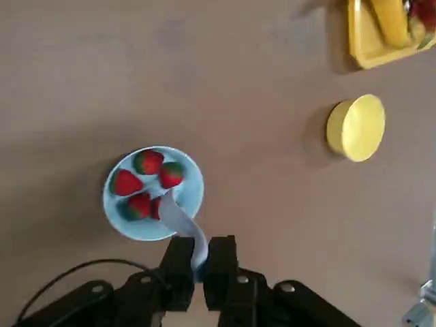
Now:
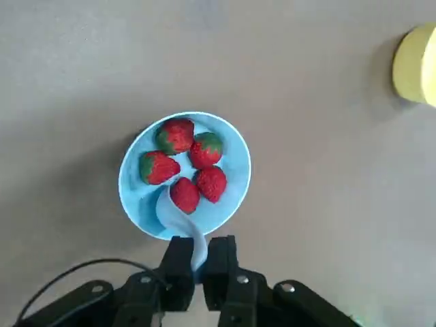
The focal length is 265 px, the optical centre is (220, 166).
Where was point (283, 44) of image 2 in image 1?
[239, 104]
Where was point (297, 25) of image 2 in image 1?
[250, 92]
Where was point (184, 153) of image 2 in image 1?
[154, 176]
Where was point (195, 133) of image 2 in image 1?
[163, 162]
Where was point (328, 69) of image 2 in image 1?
[274, 124]
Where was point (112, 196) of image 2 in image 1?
[95, 202]
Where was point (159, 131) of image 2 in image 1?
[137, 157]
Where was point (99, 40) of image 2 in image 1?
[103, 91]
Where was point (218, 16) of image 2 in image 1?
[191, 82]
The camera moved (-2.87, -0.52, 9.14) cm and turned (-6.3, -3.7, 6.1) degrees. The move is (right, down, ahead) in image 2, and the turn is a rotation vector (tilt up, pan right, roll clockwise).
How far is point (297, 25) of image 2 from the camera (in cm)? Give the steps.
Match in image 1: (250, 92)
Lens distortion: small
With the camera's turn undone = (250, 92) rotated by (6.3, 3.7, -6.1) degrees = (259, 55)
Parallax in x = 259 - 297 = -38 px
Pixels from centre = 259 - 220 = 39 px
Depth = (focal length * move right - pixels from centre * move ahead) / parallax = (265 * (-2.87) - 39 * 9.14) / (-38) = (-760.55 - 356.46) / (-38) = -1117.01 / (-38) = 29.4 cm
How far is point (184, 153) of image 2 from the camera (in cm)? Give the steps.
Match in image 1: (154, 176)
Lens distortion: small
With the camera's turn undone = (154, 176) rotated by (6.3, 3.7, -6.1) degrees = (172, 153)
Parallax in x = 172 - 184 = -12 px
Pixels from centre = 172 - 220 = -48 px
Depth = (focal length * move right - pixels from centre * move ahead) / parallax = (265 * (-2.87) - (-48) * 9.14) / (-12) = (-760.55 - (-438.72)) / (-12) = -321.83 / (-12) = 26.8 cm
